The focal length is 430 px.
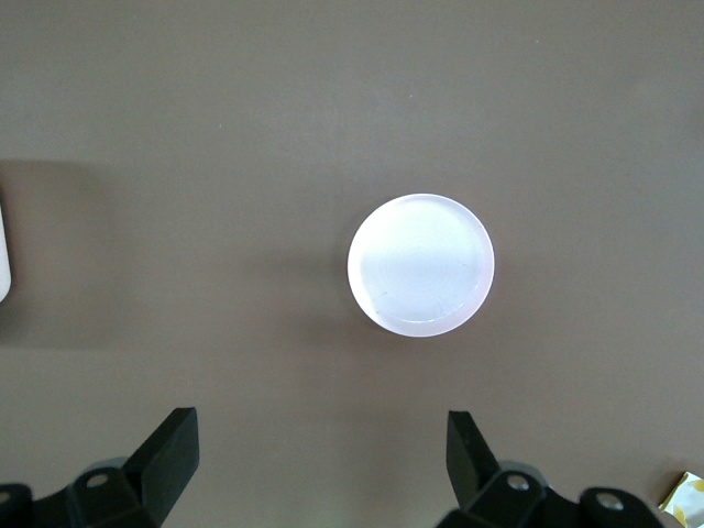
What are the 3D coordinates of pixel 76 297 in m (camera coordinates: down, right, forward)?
(0.044, -0.386, 0.585)

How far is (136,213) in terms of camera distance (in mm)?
560

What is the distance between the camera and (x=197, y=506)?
639mm

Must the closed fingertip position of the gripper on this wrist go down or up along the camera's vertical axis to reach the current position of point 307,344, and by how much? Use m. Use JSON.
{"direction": "down", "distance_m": 0.049}

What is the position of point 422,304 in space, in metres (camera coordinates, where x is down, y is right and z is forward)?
(0.051, 0.090, 0.566)

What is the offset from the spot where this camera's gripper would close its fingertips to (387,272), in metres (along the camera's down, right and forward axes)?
(-0.051, 0.054, 0.396)

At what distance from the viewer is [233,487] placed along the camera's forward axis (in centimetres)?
63.1

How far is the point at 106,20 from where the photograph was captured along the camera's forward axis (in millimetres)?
517

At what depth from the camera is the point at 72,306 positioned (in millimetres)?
587

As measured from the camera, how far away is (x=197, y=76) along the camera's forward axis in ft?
1.72

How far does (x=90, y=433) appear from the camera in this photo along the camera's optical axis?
623 millimetres

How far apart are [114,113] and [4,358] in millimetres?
387

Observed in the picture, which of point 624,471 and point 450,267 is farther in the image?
point 624,471

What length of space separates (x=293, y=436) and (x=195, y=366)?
6.73 inches

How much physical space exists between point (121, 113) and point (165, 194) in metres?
0.11

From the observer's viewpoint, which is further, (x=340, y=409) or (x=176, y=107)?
(x=340, y=409)

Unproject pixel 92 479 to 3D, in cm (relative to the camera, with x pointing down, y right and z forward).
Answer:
(5.4, -6.6, 10.7)

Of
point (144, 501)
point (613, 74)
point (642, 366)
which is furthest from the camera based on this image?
point (642, 366)

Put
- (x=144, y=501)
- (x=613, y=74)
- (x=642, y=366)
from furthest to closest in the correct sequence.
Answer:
(x=642, y=366) → (x=613, y=74) → (x=144, y=501)

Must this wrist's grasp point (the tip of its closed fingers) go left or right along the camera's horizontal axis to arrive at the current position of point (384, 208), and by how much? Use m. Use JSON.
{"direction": "right", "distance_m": 0.048}

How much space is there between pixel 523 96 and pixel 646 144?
16.5 centimetres

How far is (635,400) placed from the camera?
581mm

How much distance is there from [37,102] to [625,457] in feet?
3.03

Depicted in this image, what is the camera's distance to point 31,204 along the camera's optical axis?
563 mm

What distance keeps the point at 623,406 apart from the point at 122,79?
0.79 meters

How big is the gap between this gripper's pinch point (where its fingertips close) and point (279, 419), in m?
0.48

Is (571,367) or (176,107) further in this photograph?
(571,367)
